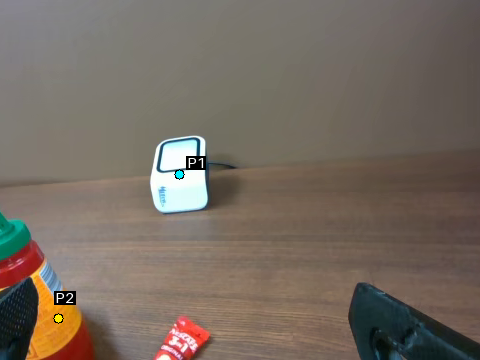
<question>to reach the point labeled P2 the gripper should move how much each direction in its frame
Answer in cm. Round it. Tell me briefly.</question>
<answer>Go 11 centimetres to the left, 14 centimetres down and 11 centimetres forward.</answer>
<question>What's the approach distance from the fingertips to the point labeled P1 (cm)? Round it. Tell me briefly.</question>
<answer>Around 39 centimetres to go.</answer>
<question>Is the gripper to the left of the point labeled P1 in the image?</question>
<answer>No</answer>
